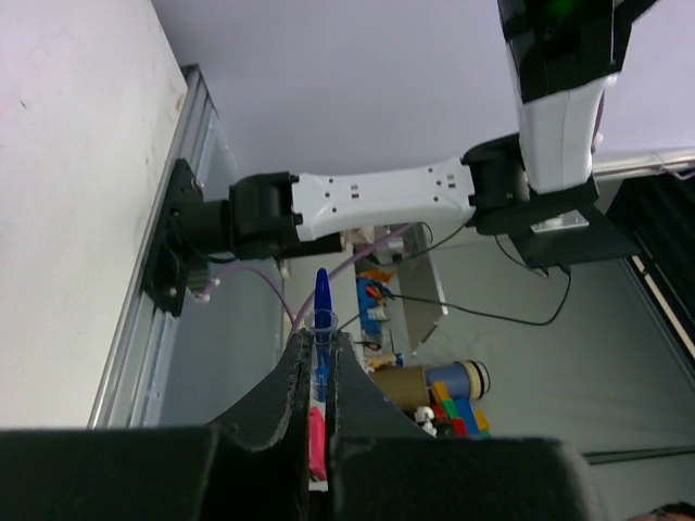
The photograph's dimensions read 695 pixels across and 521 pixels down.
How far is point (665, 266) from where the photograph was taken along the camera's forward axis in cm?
290.2

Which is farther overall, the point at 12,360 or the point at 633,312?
the point at 633,312

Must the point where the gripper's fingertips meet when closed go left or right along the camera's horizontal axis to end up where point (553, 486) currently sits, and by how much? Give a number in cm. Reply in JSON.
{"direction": "right", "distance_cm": 2.3}

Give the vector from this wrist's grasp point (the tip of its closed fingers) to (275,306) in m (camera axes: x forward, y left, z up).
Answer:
(0.848, 0.178, -0.076)

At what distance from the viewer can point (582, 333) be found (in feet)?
9.82

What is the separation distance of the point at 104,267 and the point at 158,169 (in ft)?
0.55

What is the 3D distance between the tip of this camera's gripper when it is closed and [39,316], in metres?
0.24

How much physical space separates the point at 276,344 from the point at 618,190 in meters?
3.23

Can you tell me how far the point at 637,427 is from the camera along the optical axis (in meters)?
2.63

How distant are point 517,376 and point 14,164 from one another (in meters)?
3.02

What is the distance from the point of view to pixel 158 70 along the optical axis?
1.702 ft

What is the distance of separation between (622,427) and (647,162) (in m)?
2.42

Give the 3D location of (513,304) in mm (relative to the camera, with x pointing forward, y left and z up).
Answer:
(3169, -1191, -304)

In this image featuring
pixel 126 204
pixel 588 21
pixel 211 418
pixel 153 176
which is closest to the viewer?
pixel 588 21

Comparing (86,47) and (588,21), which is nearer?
(588,21)

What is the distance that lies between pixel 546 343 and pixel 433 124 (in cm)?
265.3

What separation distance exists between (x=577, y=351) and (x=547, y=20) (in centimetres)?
310.1

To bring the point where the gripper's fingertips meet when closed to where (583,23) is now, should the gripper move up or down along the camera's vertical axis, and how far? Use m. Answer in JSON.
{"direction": "up", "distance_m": 0.185}

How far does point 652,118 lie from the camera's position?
2.616ft

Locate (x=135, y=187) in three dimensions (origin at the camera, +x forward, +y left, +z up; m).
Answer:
(0.430, 0.224, 0.078)

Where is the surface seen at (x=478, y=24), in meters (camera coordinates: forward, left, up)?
(0.621, -0.184, 0.355)

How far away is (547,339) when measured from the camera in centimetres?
299.1

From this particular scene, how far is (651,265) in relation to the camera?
2.99 metres

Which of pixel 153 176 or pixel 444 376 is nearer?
pixel 153 176

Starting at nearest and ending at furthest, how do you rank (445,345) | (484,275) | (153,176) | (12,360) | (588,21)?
(12,360)
(588,21)
(153,176)
(445,345)
(484,275)

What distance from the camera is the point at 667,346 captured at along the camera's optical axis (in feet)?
9.53

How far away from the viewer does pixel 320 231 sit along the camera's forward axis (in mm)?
463
